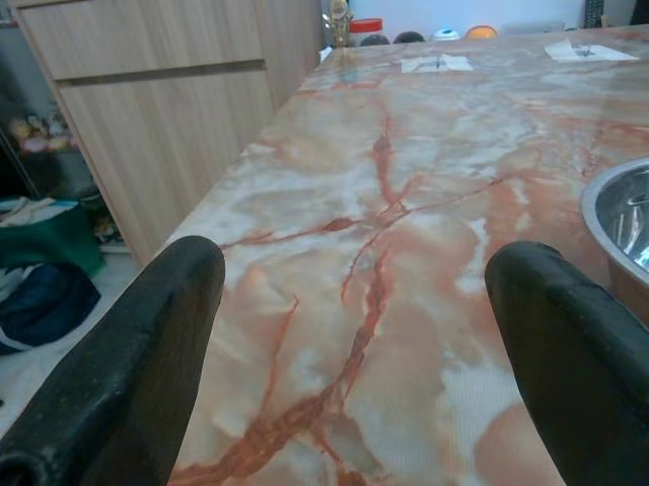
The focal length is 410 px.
depth of the point at 120,215: 118.3 centimetres.
the point at 210,428 depth (from camera): 15.9 centimetres.
range to the point at 218,462: 14.8 centimetres.
